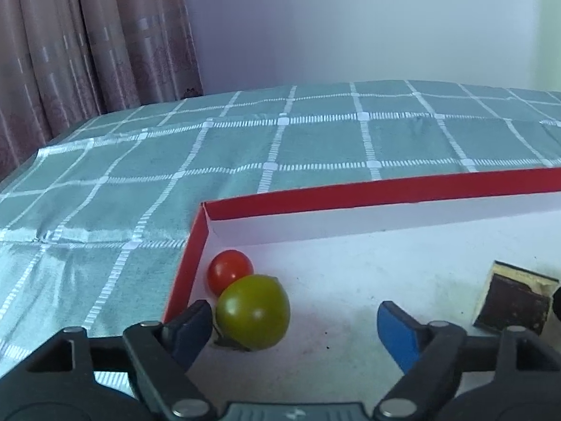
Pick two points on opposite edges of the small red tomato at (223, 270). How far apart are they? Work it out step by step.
Physical size ≈ 2.7 cm
Opposite edges: (206, 283), (246, 256)
Size in pixels = sqrt((246 - 206)^2 + (283 - 256)^2) = 48 px
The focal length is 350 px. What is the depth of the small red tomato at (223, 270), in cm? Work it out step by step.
Depth = focal length * physical size / size in pixels = 350 * 2.7 / 48 = 19.7 cm
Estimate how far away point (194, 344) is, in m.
0.12
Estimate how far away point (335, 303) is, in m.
0.18
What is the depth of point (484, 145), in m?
0.33
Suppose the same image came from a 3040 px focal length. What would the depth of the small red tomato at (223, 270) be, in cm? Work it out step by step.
Depth = focal length * physical size / size in pixels = 3040 * 2.7 / 48 = 171.0 cm
